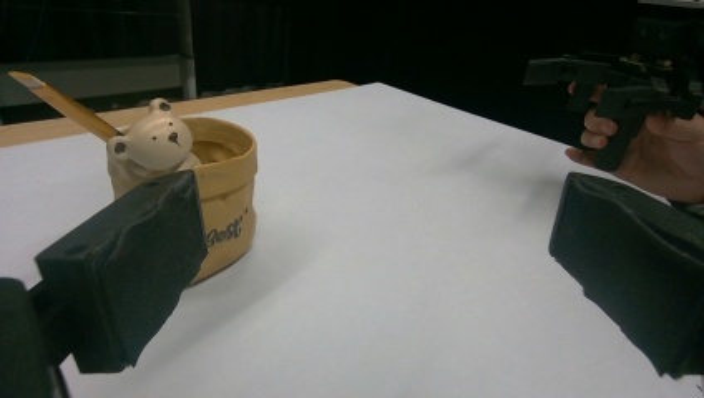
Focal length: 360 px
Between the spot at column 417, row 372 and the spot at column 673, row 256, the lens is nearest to the spot at column 673, row 256.
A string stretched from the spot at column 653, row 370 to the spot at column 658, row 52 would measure 280 mm.
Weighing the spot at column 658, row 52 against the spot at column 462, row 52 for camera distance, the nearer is the spot at column 658, row 52.
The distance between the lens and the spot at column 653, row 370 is 219 mm.
